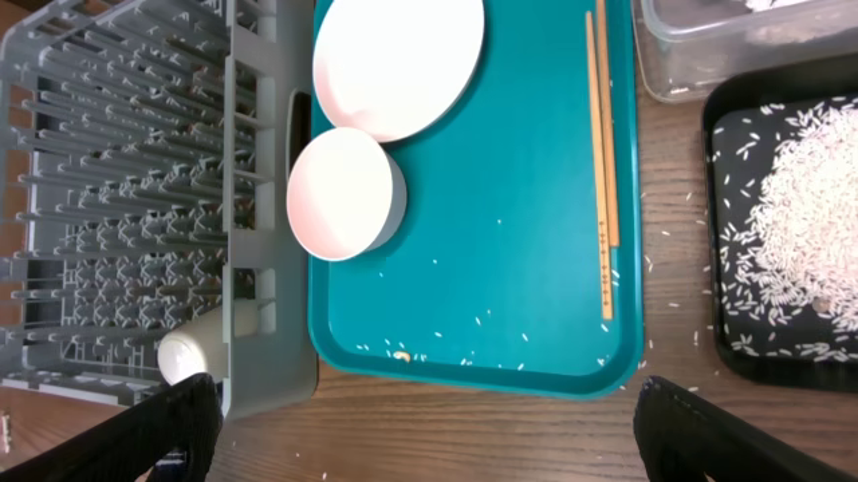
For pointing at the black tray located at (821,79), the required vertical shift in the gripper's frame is up.
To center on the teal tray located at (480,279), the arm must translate right.
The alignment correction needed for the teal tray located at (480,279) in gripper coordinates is 5 cm to the right and 11 cm down.
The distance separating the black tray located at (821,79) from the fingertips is 32 cm.
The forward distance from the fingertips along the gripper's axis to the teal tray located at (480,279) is 25 cm.
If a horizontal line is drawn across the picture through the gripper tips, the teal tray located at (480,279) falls above it.
